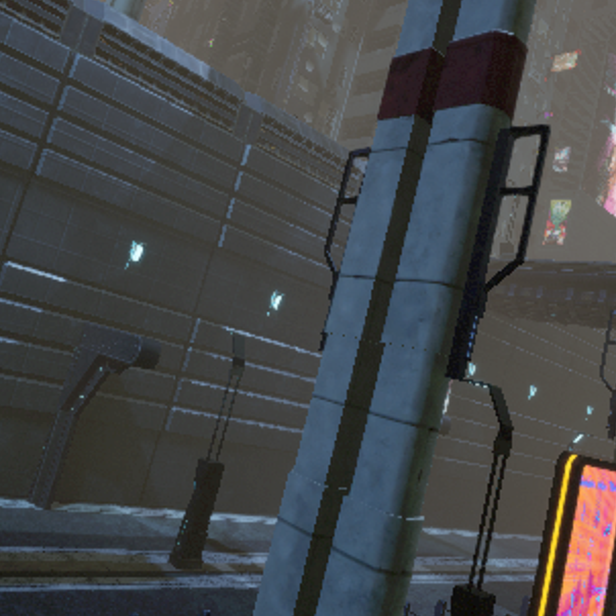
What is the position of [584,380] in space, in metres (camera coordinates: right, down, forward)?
(15.91, 4.02, 37.66)

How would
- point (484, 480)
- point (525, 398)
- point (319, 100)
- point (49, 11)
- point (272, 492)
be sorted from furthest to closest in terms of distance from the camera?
1. point (319, 100)
2. point (525, 398)
3. point (484, 480)
4. point (272, 492)
5. point (49, 11)

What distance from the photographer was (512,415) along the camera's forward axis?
33025 mm

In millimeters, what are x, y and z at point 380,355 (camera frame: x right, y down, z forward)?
(1062, 661, 9547)

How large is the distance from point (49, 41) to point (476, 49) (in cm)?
1274

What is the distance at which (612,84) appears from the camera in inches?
2665

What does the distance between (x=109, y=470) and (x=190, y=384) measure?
11.2ft

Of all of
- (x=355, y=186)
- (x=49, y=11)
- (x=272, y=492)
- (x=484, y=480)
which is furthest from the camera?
(x=484, y=480)

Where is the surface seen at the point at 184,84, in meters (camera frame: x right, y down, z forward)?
(-3.90, -7.14, 20.31)

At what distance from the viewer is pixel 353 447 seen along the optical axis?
935 centimetres

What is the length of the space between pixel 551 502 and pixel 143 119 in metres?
14.8

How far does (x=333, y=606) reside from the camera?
329 inches

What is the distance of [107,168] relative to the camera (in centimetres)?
1837

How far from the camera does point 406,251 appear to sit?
895cm

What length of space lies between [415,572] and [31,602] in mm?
12707

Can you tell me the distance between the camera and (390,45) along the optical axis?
3979 cm

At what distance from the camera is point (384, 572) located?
8068mm

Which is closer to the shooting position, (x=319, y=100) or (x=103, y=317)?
(x=103, y=317)

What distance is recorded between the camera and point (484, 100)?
863 centimetres

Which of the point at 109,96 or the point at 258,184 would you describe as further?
the point at 258,184

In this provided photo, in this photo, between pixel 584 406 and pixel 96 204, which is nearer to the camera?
pixel 96 204

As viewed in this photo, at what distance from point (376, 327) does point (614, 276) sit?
63.1 feet

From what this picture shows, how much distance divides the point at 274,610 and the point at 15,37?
49.3 ft
